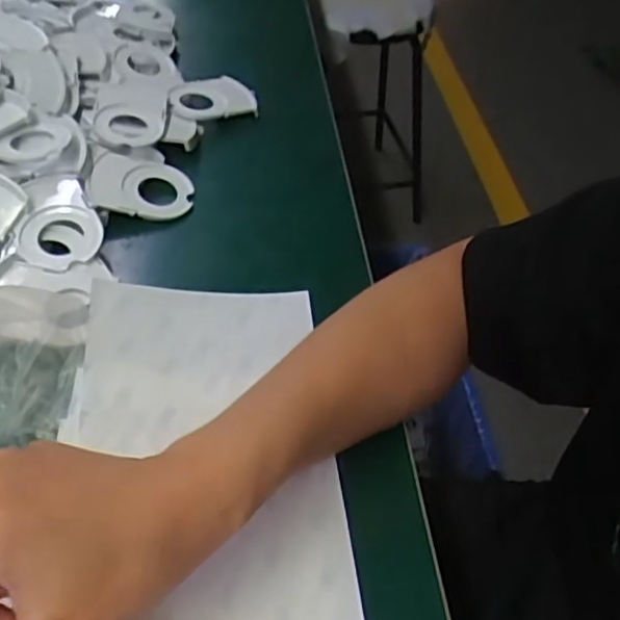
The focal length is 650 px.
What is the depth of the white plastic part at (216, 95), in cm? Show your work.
Opposite edges: (169, 102), (254, 94)
Physical size ≈ 7.6 cm
Apparent size = sqrt((254 - 169)^2 + (102 - 94)^2) = 85 px
Depth = focal length * physical size / apparent size = 650 * 7.6 / 85 = 58.1 cm
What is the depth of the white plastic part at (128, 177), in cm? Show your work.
Opposite edges: (87, 181), (192, 203)
Physical size ≈ 8.1 cm
Apparent size = sqrt((192 - 87)^2 + (203 - 181)^2) = 107 px
Depth = focal length * physical size / apparent size = 650 * 8.1 / 107 = 49.2 cm
